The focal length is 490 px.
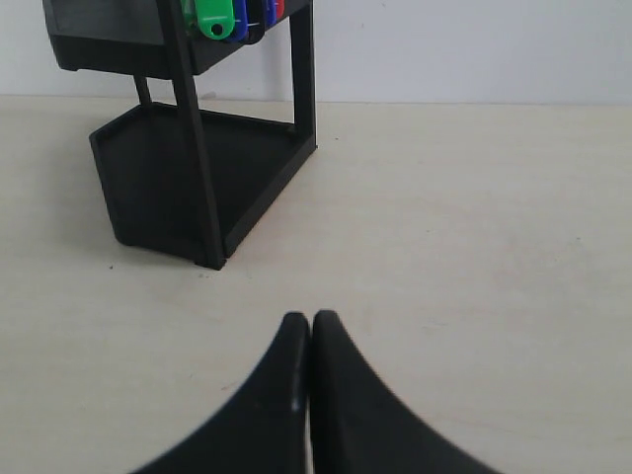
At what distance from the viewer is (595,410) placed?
0.29 m

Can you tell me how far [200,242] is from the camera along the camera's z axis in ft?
1.29

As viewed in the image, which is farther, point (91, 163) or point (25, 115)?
point (25, 115)

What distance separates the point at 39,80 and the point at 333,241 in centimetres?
55.2

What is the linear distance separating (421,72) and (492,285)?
1.185 ft

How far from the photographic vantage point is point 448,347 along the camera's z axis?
33.0cm

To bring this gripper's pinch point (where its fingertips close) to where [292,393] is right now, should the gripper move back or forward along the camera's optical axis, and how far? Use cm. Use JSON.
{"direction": "back", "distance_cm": 4.0}

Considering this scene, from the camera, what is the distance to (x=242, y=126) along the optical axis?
582mm

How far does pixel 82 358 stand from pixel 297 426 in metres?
0.31

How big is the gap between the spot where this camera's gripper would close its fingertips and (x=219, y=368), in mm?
220

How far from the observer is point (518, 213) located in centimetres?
45.1

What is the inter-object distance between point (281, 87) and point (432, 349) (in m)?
0.46

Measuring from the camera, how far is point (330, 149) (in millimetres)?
567

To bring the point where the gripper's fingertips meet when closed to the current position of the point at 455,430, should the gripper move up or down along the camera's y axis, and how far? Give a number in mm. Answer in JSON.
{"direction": "down", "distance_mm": 91}

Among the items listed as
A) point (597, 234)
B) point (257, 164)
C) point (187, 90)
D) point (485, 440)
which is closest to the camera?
point (485, 440)

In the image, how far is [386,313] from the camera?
356 millimetres

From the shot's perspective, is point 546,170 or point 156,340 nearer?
point 156,340

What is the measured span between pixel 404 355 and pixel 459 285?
8.3 centimetres

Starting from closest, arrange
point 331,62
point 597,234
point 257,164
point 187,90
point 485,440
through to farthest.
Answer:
point 485,440
point 187,90
point 597,234
point 257,164
point 331,62

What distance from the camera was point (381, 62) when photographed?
64.1 centimetres

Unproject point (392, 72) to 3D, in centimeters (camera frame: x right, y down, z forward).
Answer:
(10.3, -19.1, 64.8)

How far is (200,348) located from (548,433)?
220 millimetres

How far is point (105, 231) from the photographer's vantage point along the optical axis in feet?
1.47

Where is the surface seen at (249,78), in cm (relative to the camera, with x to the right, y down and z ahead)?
(-9.1, -19.3, 68.0)

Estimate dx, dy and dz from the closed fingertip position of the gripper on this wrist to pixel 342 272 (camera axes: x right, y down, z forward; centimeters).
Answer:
(2.3, 1.3, 27.3)

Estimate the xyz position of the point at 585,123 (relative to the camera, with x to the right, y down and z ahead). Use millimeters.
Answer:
(330, -114, 601)

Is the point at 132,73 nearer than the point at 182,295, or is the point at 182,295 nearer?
the point at 132,73
